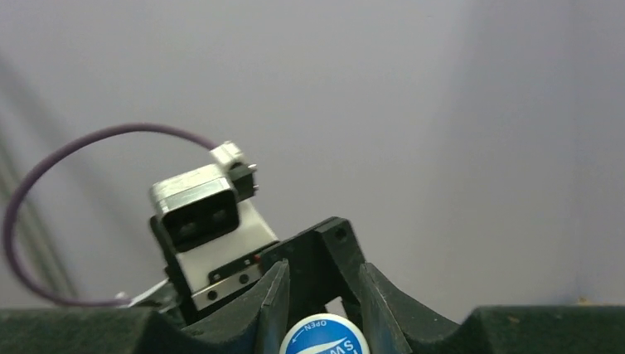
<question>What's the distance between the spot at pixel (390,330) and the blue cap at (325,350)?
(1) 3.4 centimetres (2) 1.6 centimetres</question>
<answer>1</answer>
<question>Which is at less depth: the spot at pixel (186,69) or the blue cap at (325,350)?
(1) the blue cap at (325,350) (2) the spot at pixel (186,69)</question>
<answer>1</answer>
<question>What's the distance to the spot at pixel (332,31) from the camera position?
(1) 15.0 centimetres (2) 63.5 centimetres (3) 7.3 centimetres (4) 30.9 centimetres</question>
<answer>2</answer>
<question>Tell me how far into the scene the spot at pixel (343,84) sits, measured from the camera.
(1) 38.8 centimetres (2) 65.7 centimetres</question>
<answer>2</answer>
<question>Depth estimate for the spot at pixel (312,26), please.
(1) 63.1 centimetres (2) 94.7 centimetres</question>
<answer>1</answer>
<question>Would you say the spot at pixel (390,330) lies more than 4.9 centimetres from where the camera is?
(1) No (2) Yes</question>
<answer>2</answer>
